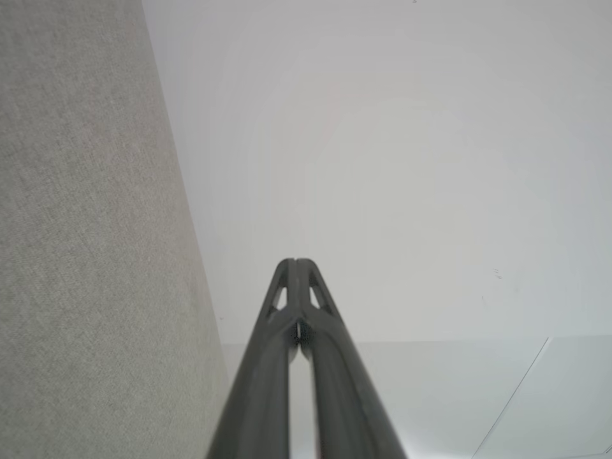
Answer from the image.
- Depth to the surface at (480, 127), please. I need it in cm.
= 51
- What's the depth to the surface at (580, 123), in cm?
= 50
- What distance is the surface at (11, 159) from the camera at, in cm?
= 15
